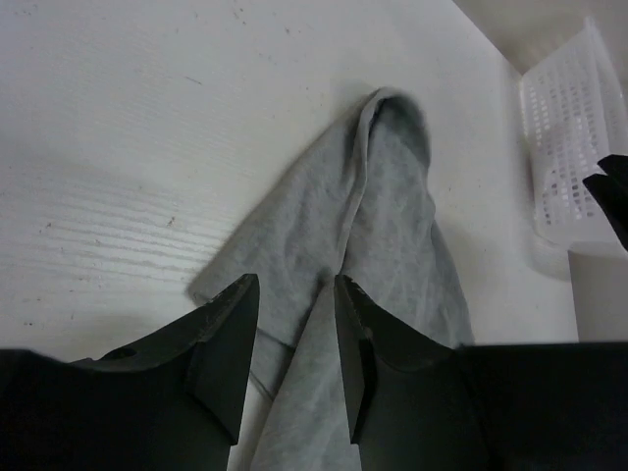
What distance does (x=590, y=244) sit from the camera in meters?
0.561

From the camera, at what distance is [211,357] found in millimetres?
83

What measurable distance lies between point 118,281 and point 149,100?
0.098 metres

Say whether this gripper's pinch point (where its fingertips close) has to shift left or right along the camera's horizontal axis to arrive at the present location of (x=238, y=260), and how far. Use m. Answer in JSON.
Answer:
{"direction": "left", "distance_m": 0.035}

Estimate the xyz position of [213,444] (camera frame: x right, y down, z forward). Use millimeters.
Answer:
(-21, 45, 84)

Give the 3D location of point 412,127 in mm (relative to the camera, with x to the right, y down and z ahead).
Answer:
(96, -103, 346)

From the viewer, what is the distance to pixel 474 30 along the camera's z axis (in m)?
0.527

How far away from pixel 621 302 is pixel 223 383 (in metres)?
0.790

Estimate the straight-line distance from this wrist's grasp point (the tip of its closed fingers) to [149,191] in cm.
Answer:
10.0

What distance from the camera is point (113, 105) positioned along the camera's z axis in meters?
0.192

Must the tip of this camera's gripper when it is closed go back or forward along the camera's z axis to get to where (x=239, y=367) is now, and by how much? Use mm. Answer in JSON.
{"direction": "back", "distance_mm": 34}

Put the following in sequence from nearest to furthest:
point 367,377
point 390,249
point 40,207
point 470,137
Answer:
1. point 367,377
2. point 40,207
3. point 390,249
4. point 470,137

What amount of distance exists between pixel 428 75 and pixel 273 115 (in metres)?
0.241

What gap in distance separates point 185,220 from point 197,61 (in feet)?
0.324

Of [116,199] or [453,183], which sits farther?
[453,183]

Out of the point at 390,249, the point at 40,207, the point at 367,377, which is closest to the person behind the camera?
the point at 367,377

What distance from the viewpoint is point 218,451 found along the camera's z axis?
90 mm

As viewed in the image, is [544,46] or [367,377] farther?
[544,46]

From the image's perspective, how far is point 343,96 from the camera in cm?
31.5

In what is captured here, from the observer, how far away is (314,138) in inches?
11.21

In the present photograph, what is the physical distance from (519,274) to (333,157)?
35.9 centimetres

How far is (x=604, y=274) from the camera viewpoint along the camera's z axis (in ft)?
2.191

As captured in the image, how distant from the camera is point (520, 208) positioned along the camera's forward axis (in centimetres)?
54.3

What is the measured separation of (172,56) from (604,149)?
0.551 m

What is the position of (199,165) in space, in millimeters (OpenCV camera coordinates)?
(-61, -43, 219)

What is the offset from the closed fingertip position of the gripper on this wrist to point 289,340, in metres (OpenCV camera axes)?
(-0.006, 0.047, 0.092)

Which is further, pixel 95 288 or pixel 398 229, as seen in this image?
pixel 398 229
